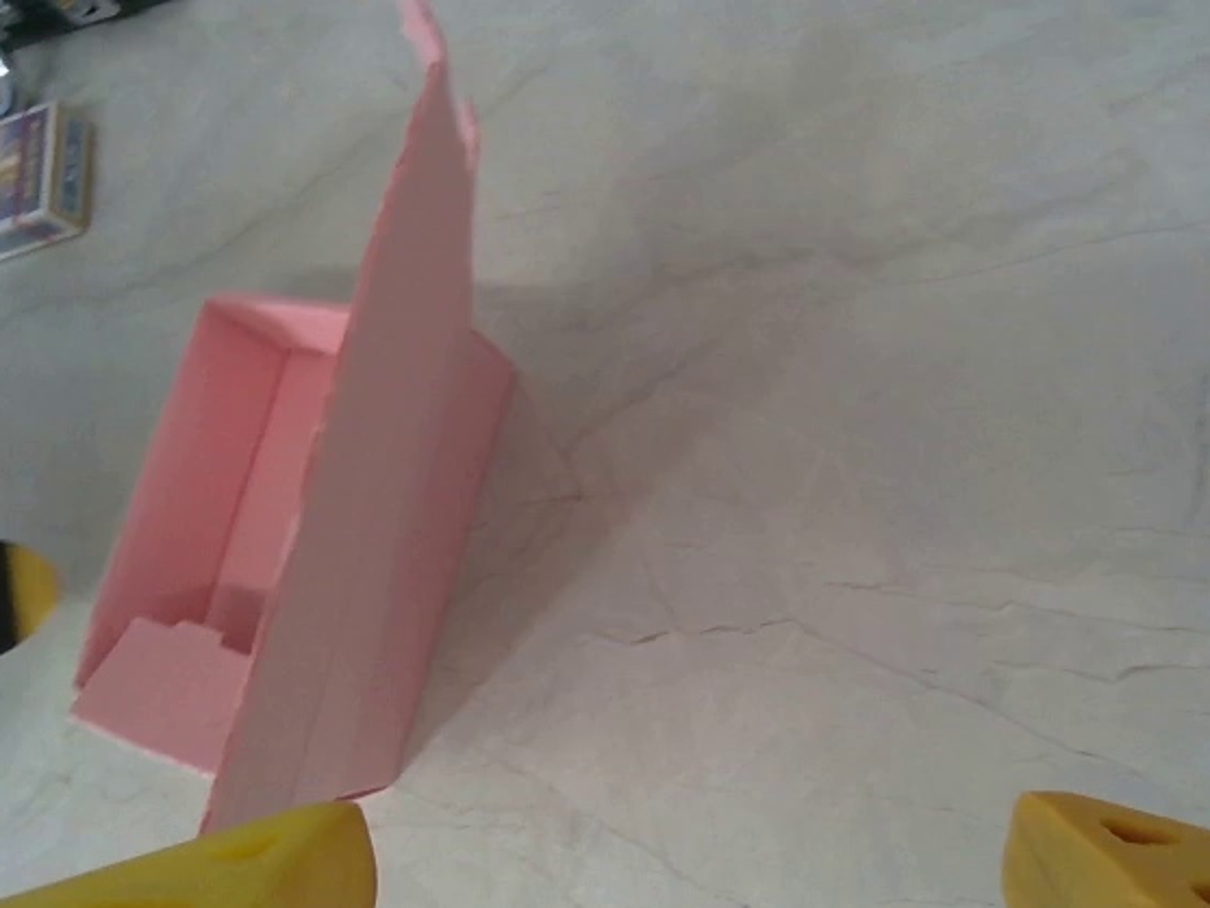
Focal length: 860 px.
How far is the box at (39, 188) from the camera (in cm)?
39.0
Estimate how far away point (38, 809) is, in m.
0.33
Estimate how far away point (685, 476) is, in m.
0.28
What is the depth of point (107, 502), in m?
0.35
